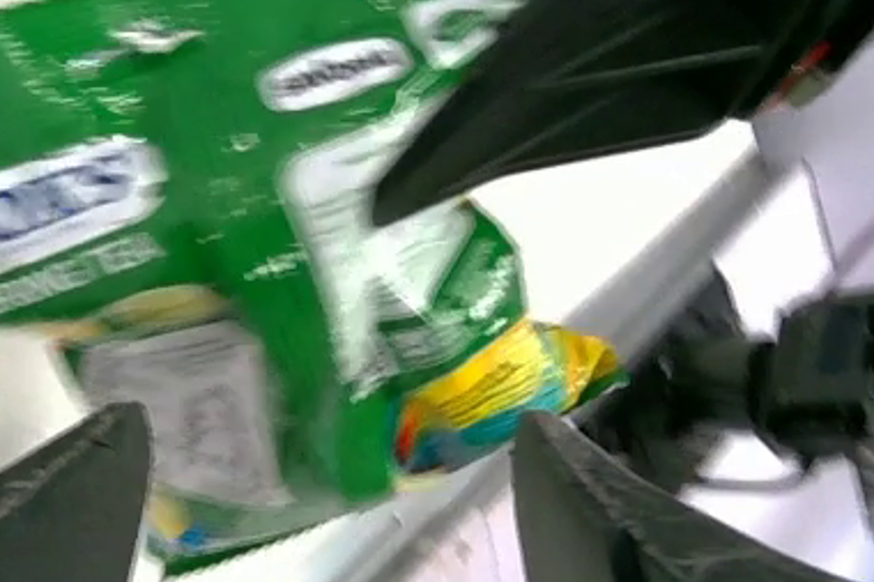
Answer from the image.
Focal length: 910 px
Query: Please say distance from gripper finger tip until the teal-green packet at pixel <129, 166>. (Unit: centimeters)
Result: 5.2
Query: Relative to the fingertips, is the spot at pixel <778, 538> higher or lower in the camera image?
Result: lower
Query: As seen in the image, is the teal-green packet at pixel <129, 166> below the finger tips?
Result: no
